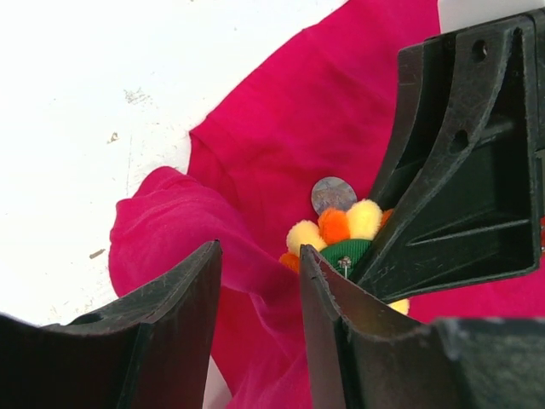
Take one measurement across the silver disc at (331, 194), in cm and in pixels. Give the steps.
Actual span: about 4.0 cm
Opposite edges: (311, 197), (354, 191)
Span in pixels = sqrt((354 - 311)^2 + (197 - 191)^2) = 43 px
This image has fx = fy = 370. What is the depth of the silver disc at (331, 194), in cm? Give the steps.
Distance = focal length * actual span / span in pixels = 370 * 4.0 / 43 = 34.4 cm
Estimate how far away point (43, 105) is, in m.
0.282
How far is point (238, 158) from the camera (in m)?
0.313
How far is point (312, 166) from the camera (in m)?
0.330
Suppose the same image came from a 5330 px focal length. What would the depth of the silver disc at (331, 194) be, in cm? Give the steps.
Distance = focal length * actual span / span in pixels = 5330 * 4.0 / 43 = 495.8 cm
